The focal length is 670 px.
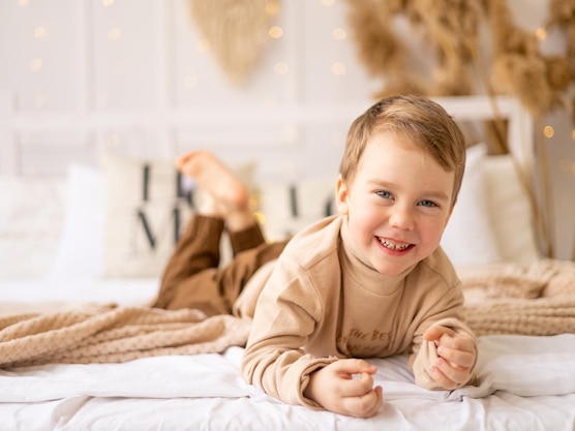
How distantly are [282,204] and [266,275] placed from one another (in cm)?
97

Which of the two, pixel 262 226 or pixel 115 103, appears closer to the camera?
pixel 262 226

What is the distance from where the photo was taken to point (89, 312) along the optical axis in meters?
1.20

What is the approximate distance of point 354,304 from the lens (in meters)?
1.02

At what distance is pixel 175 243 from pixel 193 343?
97 centimetres

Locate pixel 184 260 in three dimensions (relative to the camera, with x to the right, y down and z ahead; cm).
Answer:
(-25, 11, 162)

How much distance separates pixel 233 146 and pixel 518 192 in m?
1.18

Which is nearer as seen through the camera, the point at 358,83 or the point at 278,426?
the point at 278,426

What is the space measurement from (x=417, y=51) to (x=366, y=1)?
0.30m

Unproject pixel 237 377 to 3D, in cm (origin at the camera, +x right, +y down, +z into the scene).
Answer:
(-7, 24, 99)

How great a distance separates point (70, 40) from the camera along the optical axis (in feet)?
9.47

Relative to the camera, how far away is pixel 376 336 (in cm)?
106

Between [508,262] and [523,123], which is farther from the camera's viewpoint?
[523,123]

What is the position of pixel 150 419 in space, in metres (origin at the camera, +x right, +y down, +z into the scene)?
(-0.17, 0.25, 0.83)

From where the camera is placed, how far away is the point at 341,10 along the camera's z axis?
2.79 meters

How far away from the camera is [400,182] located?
2.91ft

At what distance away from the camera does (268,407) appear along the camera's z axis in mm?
854

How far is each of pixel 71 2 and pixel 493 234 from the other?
2006 mm

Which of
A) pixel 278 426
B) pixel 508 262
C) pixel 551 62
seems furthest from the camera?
pixel 551 62

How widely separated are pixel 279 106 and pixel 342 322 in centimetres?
179

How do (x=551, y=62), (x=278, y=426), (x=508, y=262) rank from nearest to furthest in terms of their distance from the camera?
1. (x=278, y=426)
2. (x=508, y=262)
3. (x=551, y=62)

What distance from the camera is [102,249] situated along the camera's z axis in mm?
2136

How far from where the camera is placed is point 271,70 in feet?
9.28
